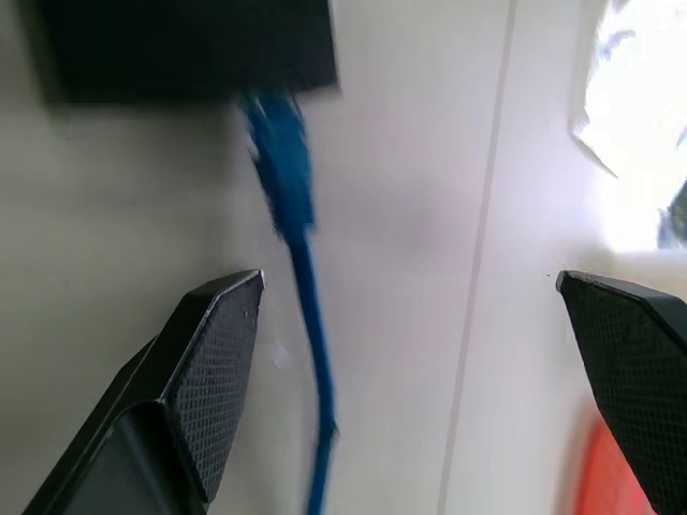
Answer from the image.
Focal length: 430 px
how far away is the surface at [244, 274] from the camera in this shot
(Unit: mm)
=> 97
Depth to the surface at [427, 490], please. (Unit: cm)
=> 17.3
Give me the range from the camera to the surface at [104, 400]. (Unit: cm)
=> 5.7
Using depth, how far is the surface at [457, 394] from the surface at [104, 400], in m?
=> 0.162
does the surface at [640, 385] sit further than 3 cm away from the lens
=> Yep
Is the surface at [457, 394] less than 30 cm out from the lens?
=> Yep
